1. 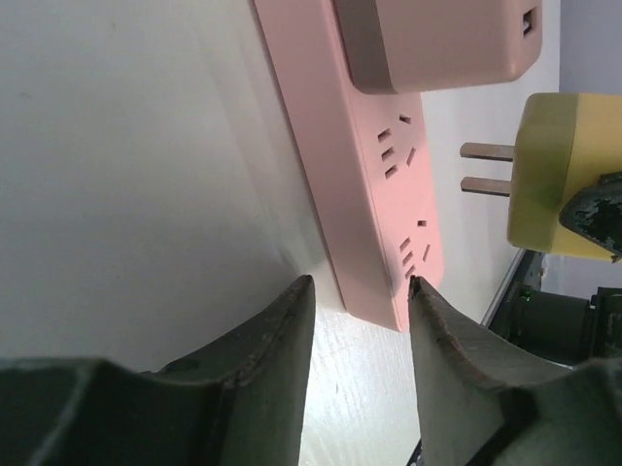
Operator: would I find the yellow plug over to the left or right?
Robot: right
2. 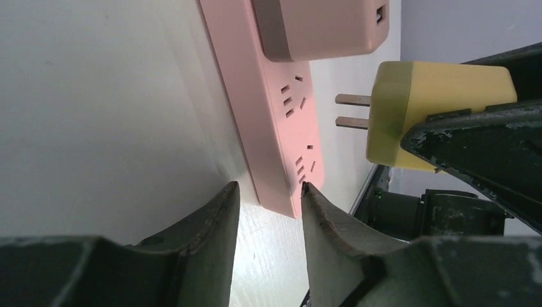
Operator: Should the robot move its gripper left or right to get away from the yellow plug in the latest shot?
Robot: left
